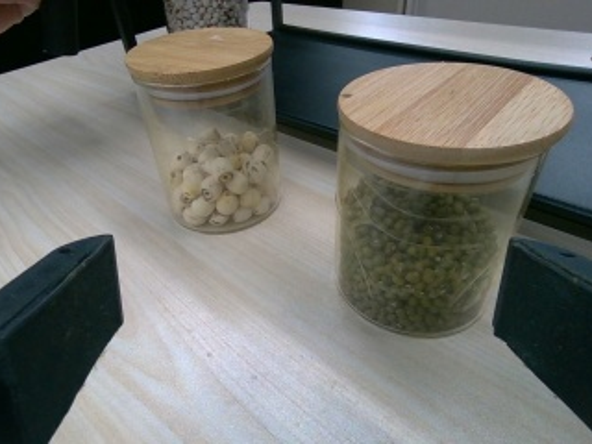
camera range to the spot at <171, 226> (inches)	9
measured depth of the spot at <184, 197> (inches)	8
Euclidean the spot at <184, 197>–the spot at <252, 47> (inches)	3
